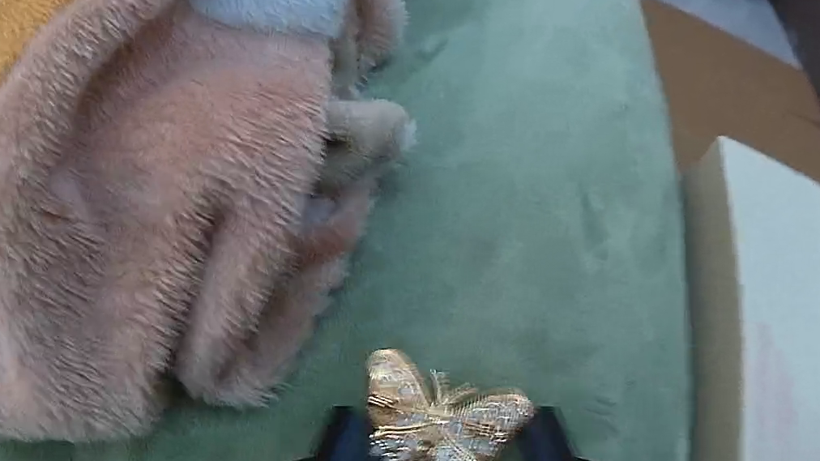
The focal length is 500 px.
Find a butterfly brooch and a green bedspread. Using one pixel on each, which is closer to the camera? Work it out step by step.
Butterfly brooch: pixel (443, 430), depth ≈ 11.4 cm
Green bedspread: pixel (519, 255), depth ≈ 14.0 cm
Depths: 11.4 < 14.0
Closer: butterfly brooch
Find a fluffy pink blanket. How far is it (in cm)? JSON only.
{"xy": [87, 152], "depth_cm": 7.8}
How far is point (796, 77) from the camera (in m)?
0.980
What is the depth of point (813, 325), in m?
0.146
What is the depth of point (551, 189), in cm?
15.2
